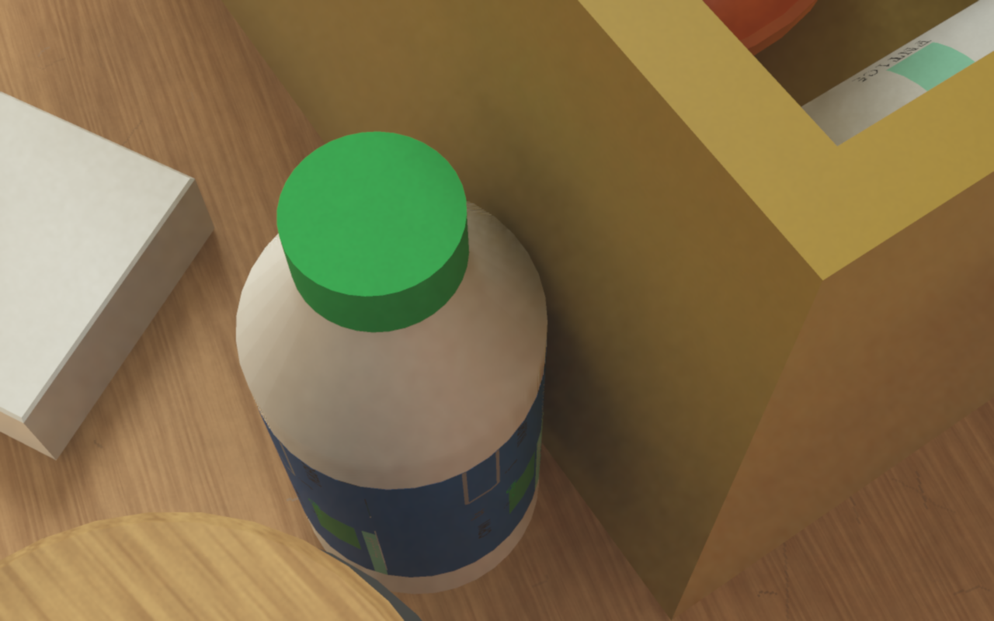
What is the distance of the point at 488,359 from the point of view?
23.3 cm

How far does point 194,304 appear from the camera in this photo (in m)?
0.349

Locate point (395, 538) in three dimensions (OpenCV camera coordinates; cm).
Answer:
(-2.1, 4.6, 27.5)

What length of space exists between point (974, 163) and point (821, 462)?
0.106 meters

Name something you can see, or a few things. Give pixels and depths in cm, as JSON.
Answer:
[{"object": "bottle", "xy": [398, 362], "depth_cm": 22.4}]

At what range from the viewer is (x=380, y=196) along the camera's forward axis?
215mm

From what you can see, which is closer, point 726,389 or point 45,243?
point 726,389

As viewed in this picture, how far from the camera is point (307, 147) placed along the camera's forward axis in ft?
1.212

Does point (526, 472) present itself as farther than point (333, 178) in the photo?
Yes

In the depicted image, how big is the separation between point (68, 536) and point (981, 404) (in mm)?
233

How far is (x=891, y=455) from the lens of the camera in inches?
12.21

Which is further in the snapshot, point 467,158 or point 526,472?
point 526,472

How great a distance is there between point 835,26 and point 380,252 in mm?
218

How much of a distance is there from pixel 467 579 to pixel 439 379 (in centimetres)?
9.9

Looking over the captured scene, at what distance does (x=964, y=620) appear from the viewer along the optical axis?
1.020 ft

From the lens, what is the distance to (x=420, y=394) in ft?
0.750

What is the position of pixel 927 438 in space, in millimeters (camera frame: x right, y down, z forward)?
(103, 31, 324)

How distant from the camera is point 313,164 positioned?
217 mm
